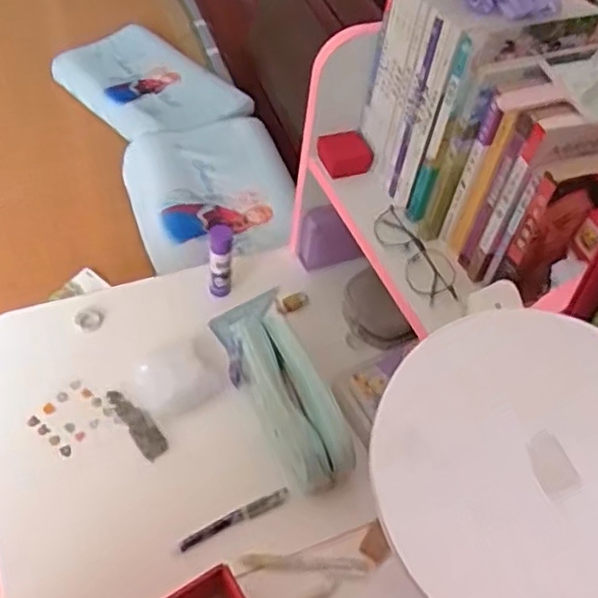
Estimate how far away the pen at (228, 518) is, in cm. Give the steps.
Edges: (178, 545), (289, 492)
True size across the view ~ 12.9 cm
Size in the image = sqrt((289 - 178)**2 + (545 - 492)**2) = 123 px
Focal length ~ 680 px
Distance from the camera = focal length * true size / size in the image = 680 * 12.9 / 123 = 71.3 cm
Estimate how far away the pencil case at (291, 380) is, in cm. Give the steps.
Edges: (236, 306), (335, 484)
True size across the view ~ 24.3 cm
Size in the image = sqrt((335 - 236)**2 + (484 - 306)**2) = 204 px
Distance from the camera = focal length * true size / size in the image = 680 * 24.3 / 204 = 81.0 cm
